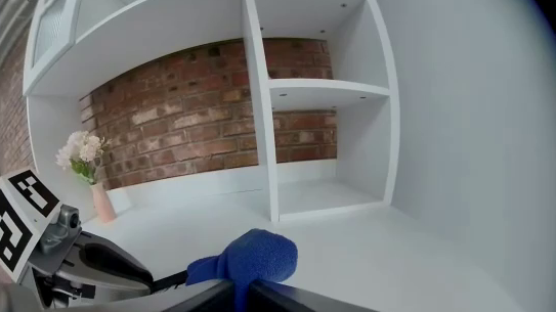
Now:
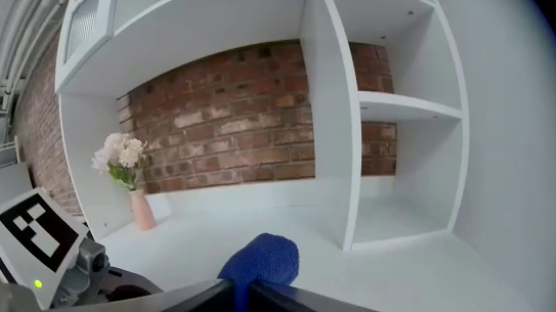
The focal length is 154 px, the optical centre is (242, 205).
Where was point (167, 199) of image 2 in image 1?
[126, 193]
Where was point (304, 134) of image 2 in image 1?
[250, 125]
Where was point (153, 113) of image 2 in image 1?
[113, 111]
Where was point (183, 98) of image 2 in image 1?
[140, 96]
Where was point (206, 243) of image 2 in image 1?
[156, 226]
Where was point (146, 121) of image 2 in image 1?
[107, 119]
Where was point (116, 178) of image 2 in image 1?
[77, 173]
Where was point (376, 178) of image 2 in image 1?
[316, 162]
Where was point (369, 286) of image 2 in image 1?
hidden
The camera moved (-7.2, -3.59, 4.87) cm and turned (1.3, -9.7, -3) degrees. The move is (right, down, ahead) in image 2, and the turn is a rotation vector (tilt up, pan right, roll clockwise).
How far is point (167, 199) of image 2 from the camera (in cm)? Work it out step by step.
In image 1: (126, 193)
Lens distortion: too large to triangulate
Depth ≈ 55.1 cm
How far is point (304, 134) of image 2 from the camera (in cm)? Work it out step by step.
In image 1: (250, 125)
Lens distortion: too large to triangulate
Depth ≈ 46.0 cm
